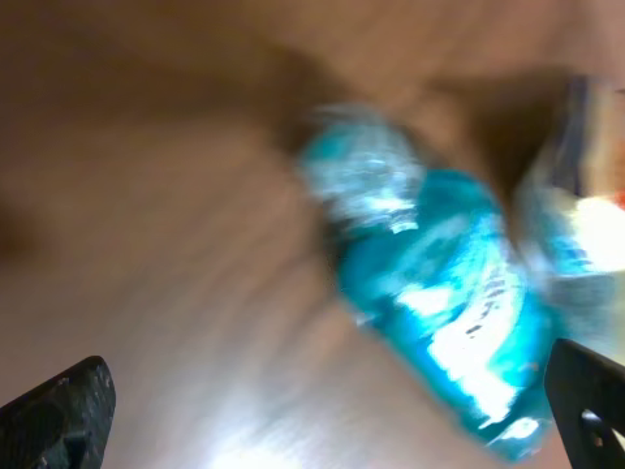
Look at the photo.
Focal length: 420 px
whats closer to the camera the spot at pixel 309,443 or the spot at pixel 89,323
the spot at pixel 89,323
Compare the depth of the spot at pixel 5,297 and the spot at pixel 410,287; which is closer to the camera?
the spot at pixel 5,297
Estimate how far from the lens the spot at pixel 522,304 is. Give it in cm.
about 19 cm
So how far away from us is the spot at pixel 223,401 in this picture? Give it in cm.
about 16 cm
